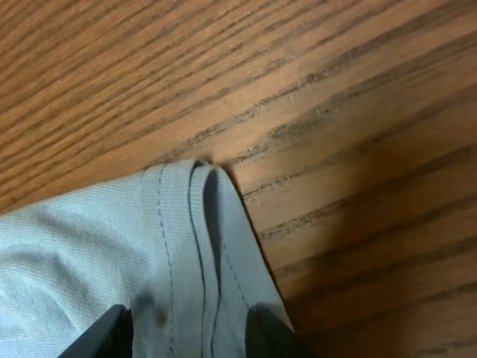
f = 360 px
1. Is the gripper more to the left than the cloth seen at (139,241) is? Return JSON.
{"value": false}
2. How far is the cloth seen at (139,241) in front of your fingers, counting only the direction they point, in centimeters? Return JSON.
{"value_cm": 1.9}
